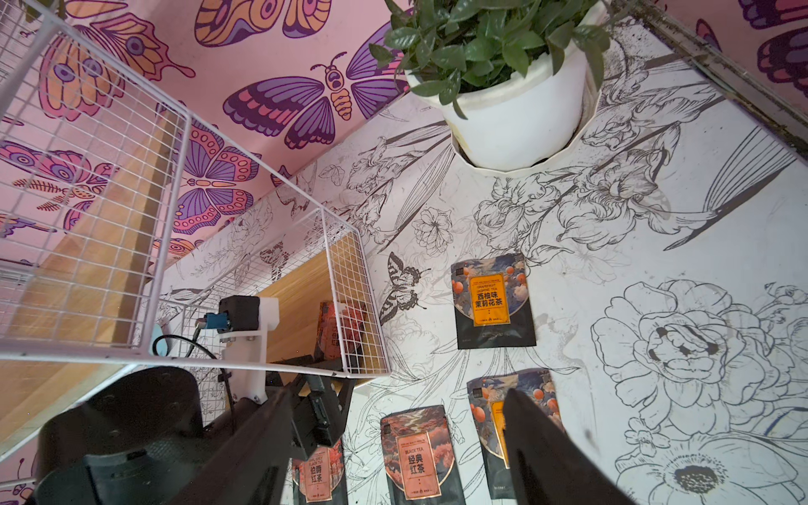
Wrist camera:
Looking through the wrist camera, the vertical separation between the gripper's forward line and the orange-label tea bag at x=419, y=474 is 0.228 m down.
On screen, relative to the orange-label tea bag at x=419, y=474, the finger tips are higher.
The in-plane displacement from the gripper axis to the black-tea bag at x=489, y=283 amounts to 0.097 m to the right and 0.079 m down.
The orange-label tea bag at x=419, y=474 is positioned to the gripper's right.
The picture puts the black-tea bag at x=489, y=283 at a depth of 0.303 m.
